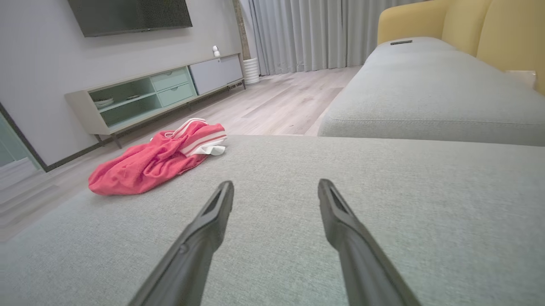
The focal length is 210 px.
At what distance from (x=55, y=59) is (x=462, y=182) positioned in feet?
8.303

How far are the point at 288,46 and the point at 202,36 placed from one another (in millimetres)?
1488

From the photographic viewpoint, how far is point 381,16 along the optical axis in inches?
88.83

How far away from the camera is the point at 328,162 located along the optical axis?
307 mm

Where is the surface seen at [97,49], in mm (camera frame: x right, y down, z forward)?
(-1577, -1088, 1812)

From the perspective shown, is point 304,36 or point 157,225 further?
point 304,36

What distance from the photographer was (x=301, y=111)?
1.765 meters

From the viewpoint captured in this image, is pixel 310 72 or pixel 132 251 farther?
pixel 310 72

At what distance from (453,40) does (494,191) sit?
1991 mm

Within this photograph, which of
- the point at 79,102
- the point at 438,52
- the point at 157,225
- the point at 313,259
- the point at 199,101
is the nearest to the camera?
the point at 313,259

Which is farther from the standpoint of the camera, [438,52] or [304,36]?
[304,36]

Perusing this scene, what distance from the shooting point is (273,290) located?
0.546ft

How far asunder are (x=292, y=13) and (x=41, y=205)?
12.518 ft

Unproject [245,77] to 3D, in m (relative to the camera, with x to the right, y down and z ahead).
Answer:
(-0.430, -1.432, 3.227)

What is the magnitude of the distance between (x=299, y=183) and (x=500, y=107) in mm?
530

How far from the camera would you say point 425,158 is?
279 mm

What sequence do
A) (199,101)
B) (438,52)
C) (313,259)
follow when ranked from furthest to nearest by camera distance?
1. (199,101)
2. (438,52)
3. (313,259)

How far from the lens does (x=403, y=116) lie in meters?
0.517

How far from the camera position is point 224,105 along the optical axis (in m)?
2.490

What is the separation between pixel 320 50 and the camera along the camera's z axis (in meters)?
3.378

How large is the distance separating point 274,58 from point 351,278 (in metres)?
4.246

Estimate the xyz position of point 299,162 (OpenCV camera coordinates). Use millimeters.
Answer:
(41, -12, 321)

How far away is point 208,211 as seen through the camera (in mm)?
91
